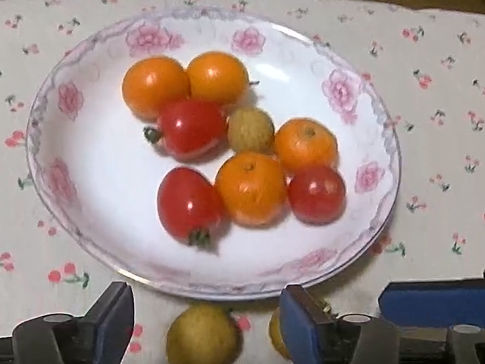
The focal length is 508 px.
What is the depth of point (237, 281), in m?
0.208
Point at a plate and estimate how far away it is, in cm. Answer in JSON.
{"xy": [75, 189], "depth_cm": 23.4}
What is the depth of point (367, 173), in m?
0.251
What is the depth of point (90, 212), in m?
0.228
